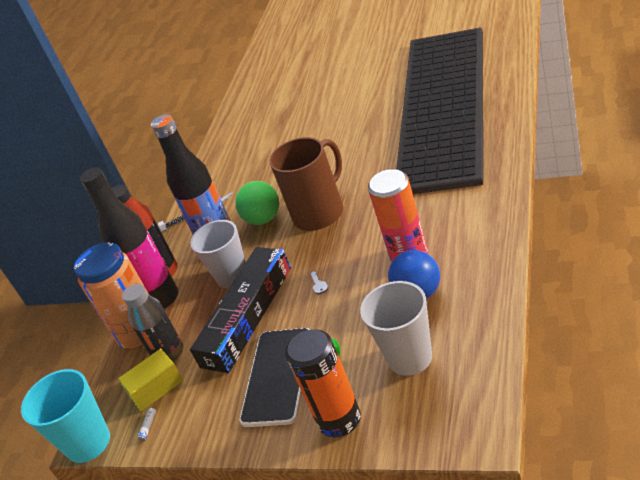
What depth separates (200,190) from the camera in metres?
1.266

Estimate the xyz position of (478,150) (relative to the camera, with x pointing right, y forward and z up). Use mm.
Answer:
(236, 1336, 133)

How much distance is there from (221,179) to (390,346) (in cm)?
57.1

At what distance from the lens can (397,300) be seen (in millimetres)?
1072

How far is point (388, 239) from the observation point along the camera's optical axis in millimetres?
1180

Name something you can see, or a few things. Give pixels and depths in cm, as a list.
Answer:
- bottle (129, 237): 120.4 cm

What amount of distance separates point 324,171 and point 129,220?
0.282m

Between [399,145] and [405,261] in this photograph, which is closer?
[405,261]

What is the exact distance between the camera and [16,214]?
8.372 ft

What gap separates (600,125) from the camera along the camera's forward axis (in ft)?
8.916

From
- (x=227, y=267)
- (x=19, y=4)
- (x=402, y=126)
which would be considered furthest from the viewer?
(x=19, y=4)

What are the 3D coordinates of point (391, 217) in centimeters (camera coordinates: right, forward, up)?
(9.1, 114.7, 2.9)

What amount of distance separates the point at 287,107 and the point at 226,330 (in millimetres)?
574

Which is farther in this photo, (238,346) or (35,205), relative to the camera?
(35,205)

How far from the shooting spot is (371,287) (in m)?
1.202

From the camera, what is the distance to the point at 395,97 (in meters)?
1.533

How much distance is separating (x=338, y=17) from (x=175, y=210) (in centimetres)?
59.7

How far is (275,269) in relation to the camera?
1.237 m
